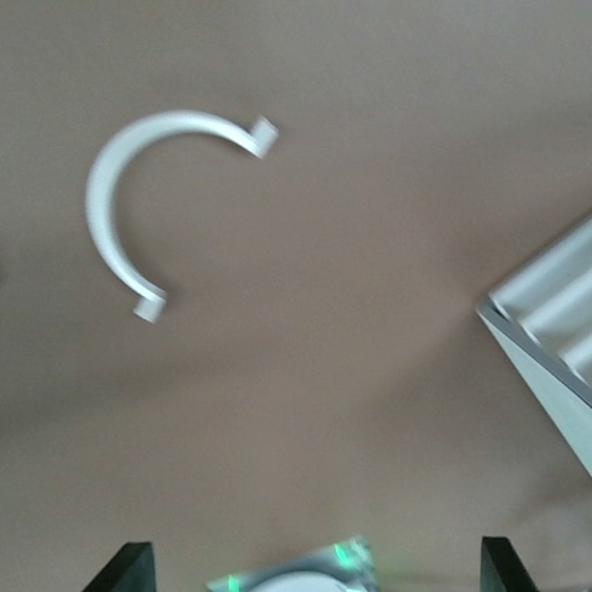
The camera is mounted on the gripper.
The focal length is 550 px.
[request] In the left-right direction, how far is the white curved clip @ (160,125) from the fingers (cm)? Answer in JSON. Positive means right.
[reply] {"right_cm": -14.5}
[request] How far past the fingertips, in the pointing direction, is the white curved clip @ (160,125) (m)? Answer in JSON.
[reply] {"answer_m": 0.287}
